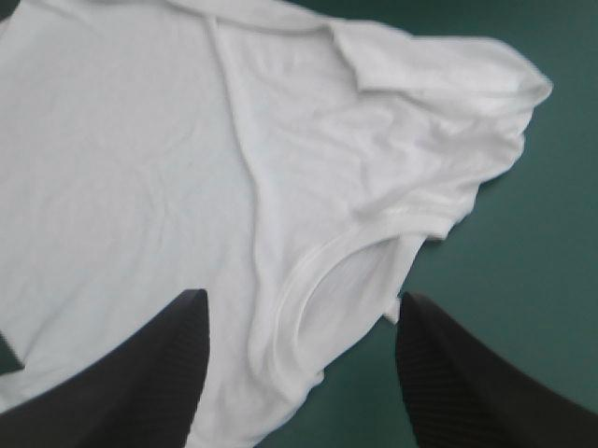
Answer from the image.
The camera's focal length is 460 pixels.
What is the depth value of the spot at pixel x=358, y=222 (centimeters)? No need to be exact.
38

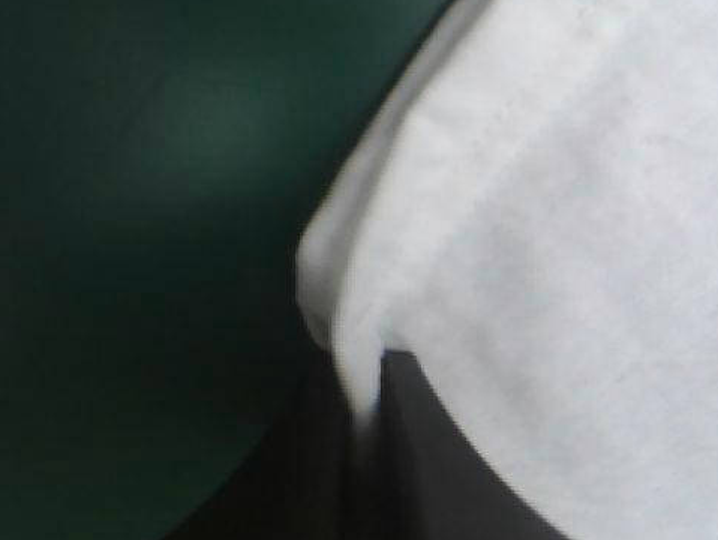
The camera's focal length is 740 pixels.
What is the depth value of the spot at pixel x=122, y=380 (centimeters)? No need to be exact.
12

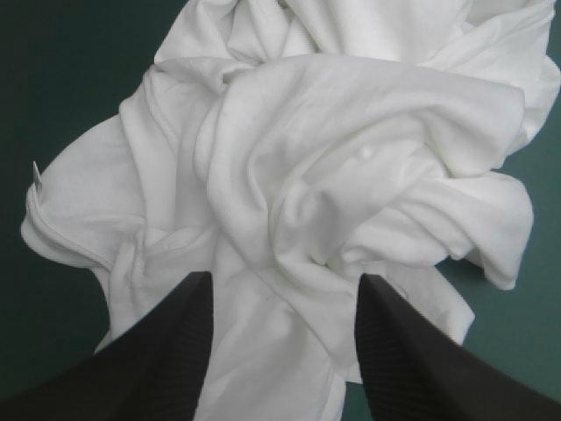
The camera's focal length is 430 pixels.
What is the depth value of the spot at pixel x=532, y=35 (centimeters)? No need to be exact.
20

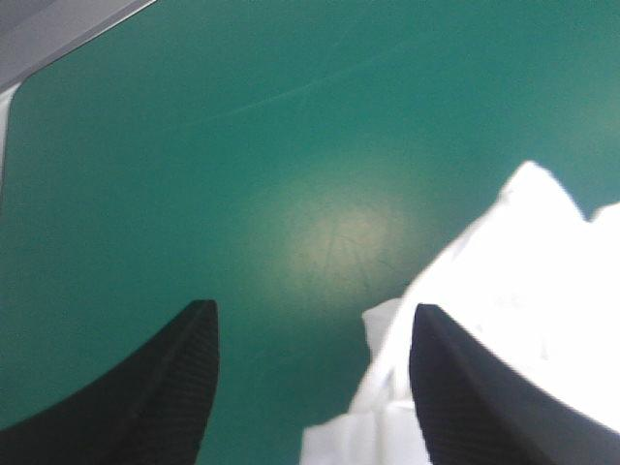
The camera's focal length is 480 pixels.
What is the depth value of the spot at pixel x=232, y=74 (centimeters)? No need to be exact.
38

